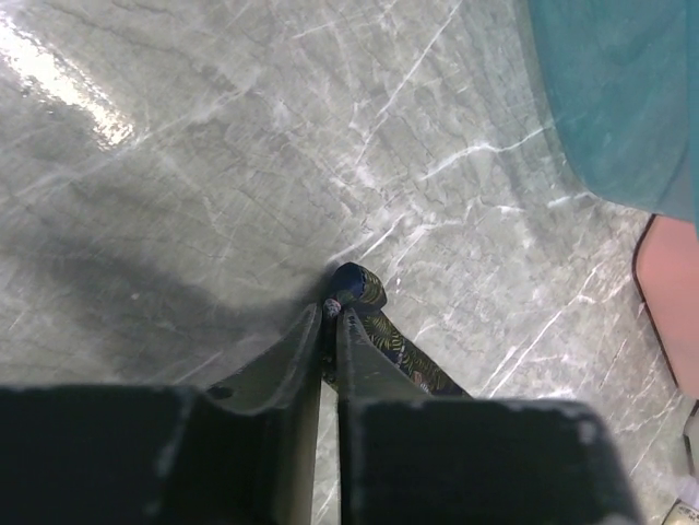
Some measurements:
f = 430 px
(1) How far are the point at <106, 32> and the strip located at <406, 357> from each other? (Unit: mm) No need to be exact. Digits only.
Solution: 149
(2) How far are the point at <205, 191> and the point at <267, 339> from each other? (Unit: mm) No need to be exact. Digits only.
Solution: 56
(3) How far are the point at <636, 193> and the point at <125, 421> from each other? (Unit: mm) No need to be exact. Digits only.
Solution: 234
